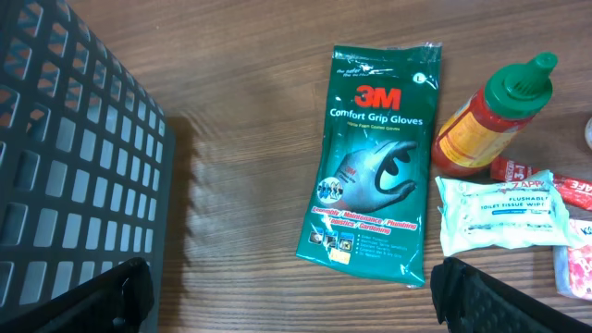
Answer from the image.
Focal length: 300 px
<question>Which way should the wrist camera pan, right or left, to push the bottle at (x=475, y=134) out of the image soonest?</question>
<answer>Left.</answer>
<question>To close the sideways distance to the green ribbed lid, should the arm shift right or left as seen by the wrist camera?</question>
<answer>Right.</answer>
